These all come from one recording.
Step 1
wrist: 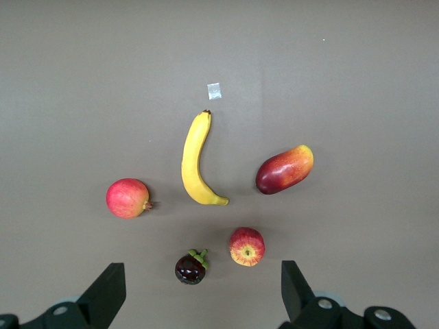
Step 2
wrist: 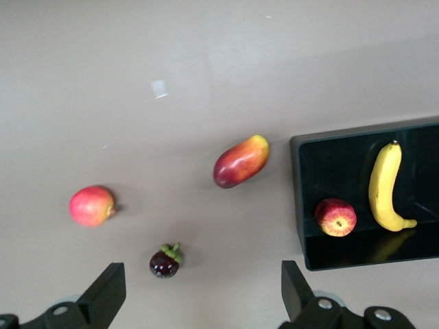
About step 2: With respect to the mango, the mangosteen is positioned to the left in the frame.
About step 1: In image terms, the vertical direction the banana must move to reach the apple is down.
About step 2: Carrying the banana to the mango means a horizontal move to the left in the frame.
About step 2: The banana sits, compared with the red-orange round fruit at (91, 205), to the right in the photo.
